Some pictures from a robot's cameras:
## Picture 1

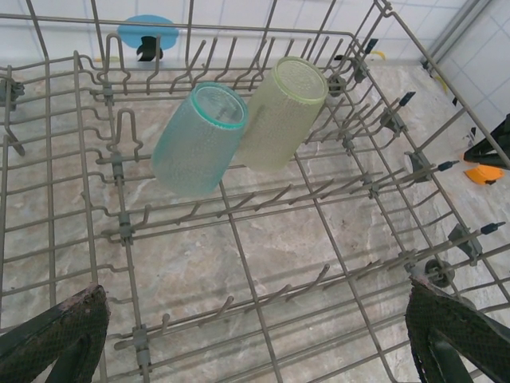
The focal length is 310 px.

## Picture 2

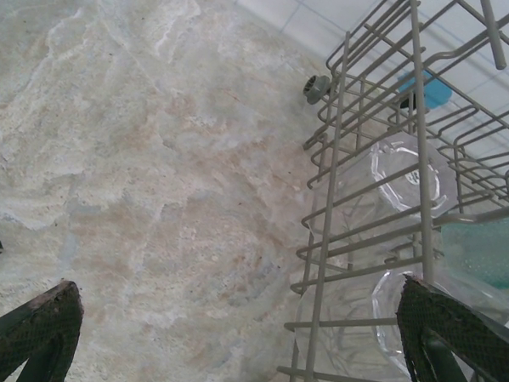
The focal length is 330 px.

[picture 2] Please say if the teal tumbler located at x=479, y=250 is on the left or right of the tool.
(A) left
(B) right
B
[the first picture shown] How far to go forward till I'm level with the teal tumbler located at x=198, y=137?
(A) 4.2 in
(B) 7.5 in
B
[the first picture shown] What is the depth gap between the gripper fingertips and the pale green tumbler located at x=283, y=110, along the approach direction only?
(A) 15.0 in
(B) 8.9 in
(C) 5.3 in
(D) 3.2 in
B
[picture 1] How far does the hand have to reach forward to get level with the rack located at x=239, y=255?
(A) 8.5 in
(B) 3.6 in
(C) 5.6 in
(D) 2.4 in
A
